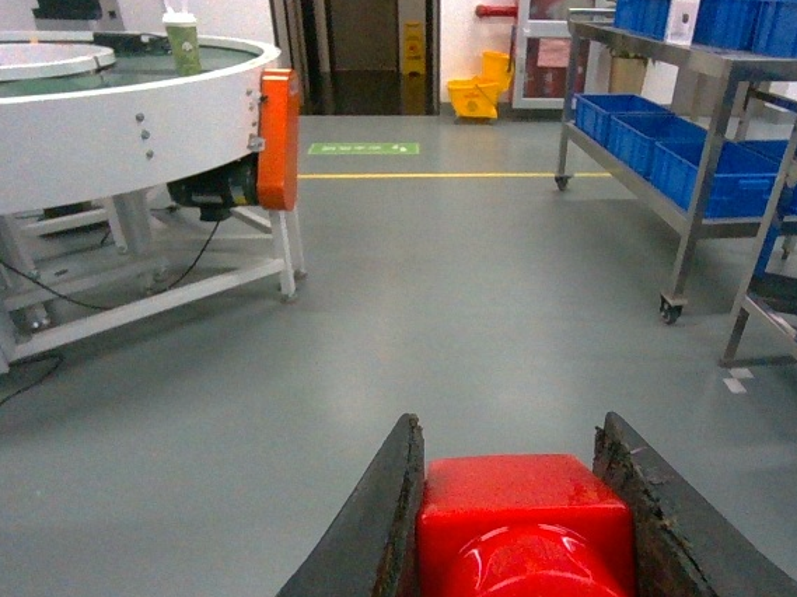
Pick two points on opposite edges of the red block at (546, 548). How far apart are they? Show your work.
Physical size ≈ 3.2 cm
Edge pixels: (419, 548), (632, 548)
Size in the image = 632 - 419 = 213 px
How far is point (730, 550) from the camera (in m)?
0.07
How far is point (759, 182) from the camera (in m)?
1.85
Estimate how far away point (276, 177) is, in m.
1.76
